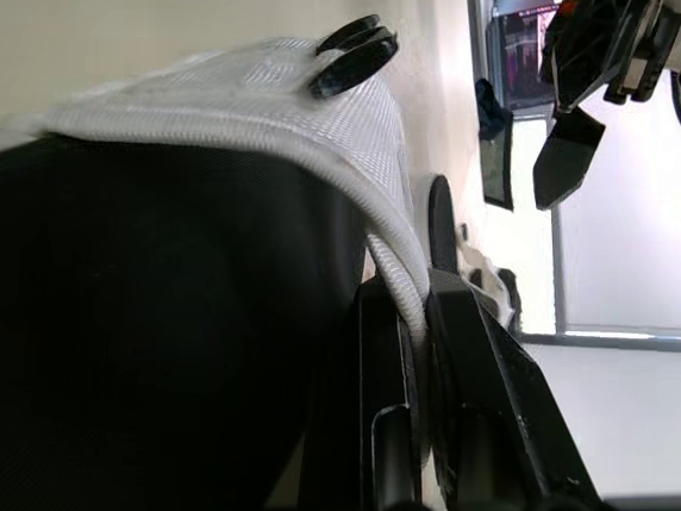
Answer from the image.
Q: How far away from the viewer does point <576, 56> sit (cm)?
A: 20.7 cm.
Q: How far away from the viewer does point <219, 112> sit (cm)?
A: 6.7 cm.
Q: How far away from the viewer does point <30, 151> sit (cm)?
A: 6.9 cm.
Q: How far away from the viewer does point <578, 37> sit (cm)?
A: 20.8 cm.
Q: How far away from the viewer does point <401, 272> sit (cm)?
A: 7.1 cm.
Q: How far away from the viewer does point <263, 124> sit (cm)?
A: 6.5 cm.
